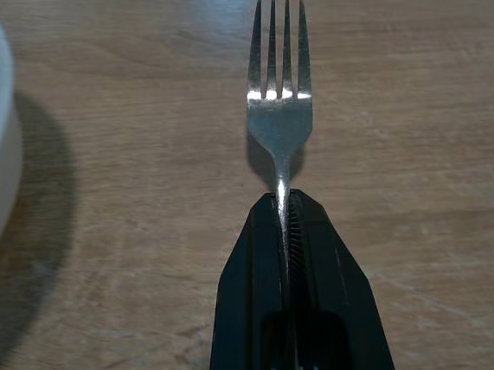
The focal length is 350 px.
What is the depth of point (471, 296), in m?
0.105
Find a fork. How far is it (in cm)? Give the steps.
Position in the image: (279, 118)
Edges: (253, 136), (309, 134)
Size in pixels = √((309 − 253)² + (136 − 134)²) = 56 px
True size ≈ 1.8 cm
Depth = focal length × true size ÷ size in pixels = 350 × 1.8 ÷ 56 = 11.2 cm
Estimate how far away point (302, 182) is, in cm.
12.6
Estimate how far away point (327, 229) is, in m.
0.082
